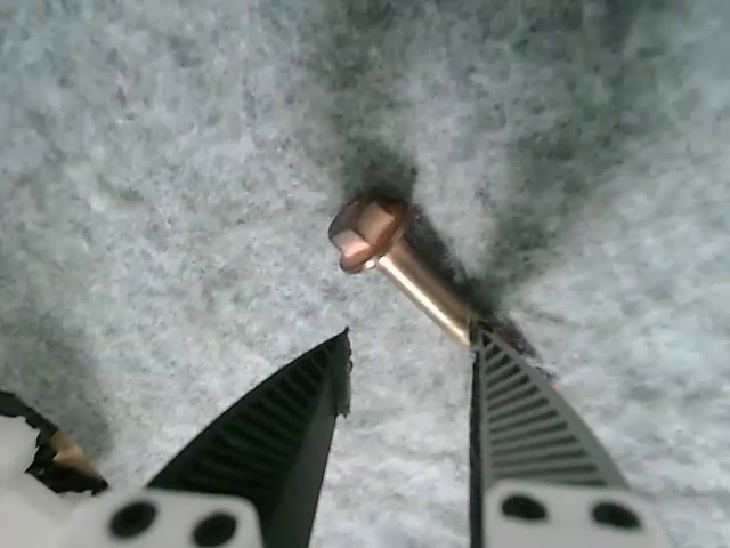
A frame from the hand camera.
Operator: Judging from the image, how far is the spot at column 570, row 306 from the spot at column 151, row 231 (cm)? Format: JSON
Robot: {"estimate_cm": 10.4}
Operator: Tell me by how much the spot at column 570, row 306 is farther from the camera than the spot at column 598, row 61. In cm, please. Format: JSON
Robot: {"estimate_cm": 2.6}
Operator: Say which is more distant from the camera: the spot at column 357, row 488 or the spot at column 151, row 231. Format: JSON
Robot: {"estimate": "spot at column 357, row 488"}
